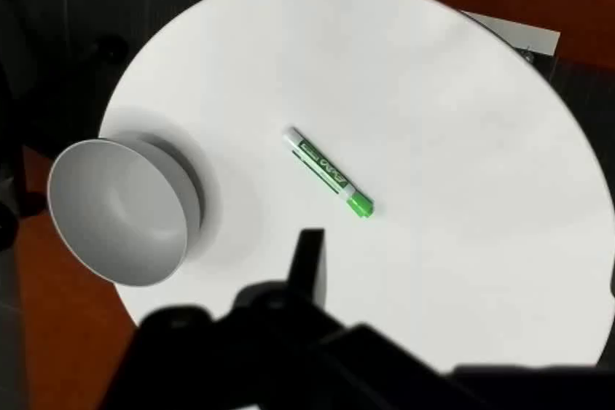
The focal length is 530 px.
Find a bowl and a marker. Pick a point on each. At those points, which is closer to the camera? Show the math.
Bowl: pixel (124, 212), depth ≈ 65.2 cm
Marker: pixel (329, 172), depth ≈ 54.5 cm
Compare the depths: 54.5 < 65.2
Closer to the camera: marker
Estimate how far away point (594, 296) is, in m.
0.53
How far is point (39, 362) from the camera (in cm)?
207.8
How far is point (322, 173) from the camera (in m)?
0.55
